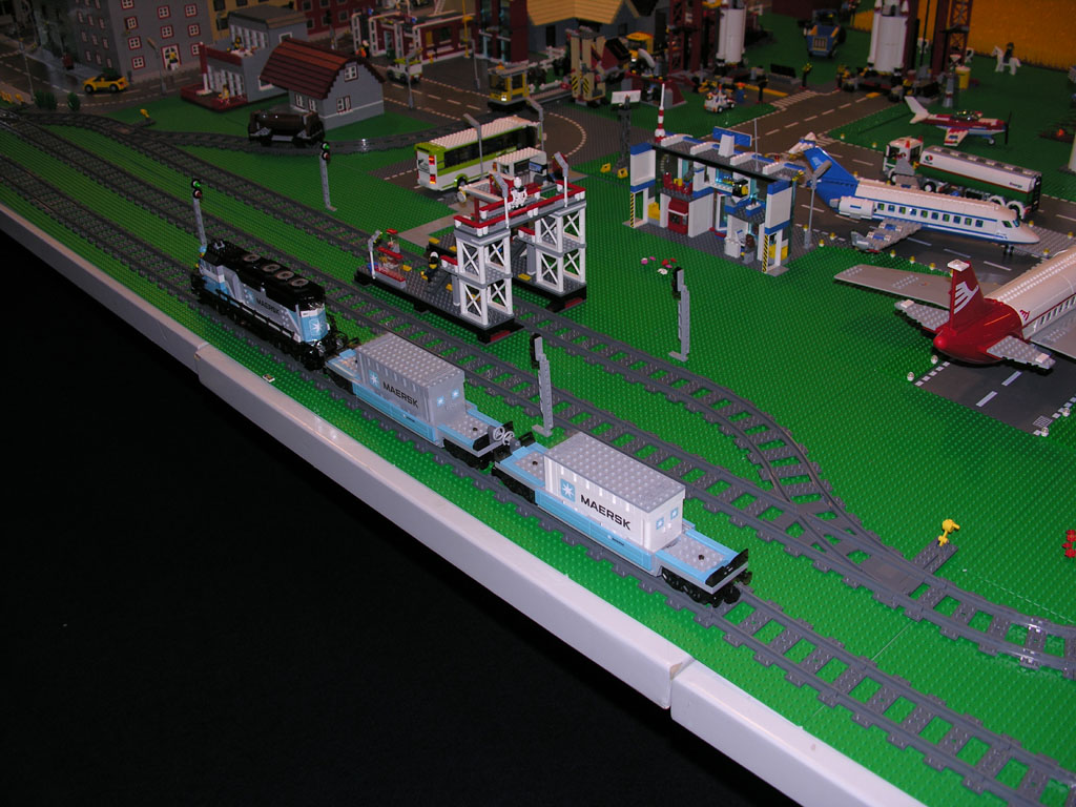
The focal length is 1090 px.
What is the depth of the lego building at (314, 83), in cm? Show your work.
Edge pixels: (270, 53), (383, 114)
Real span ≈ 26.2 cm
Span in the image = √((383 − 270)² + (114 − 53)²) = 128 px
Distance from the camera = focal length × real span / span in the image = 1090 × 26.2 / 128 = 223.1 cm
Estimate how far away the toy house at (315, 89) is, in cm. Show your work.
Edge pixels: (271, 52), (383, 112)
Real span ≈ 26.2 cm
Span in the image = √((383 − 271)² + (112 − 52)²) = 127 px
Distance from the camera = focal length × real span / span in the image = 1090 × 26.2 / 127 = 224.9 cm
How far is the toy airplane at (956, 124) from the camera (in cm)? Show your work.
Edge pixels: (911, 117), (1008, 140)
Real span ≈ 17.9 cm
Span in the image = √((1008 − 911)² + (140 − 117)²) = 100 px
Distance from the camera = focal length × real span / span in the image = 1090 × 17.9 / 100 = 195.1 cm
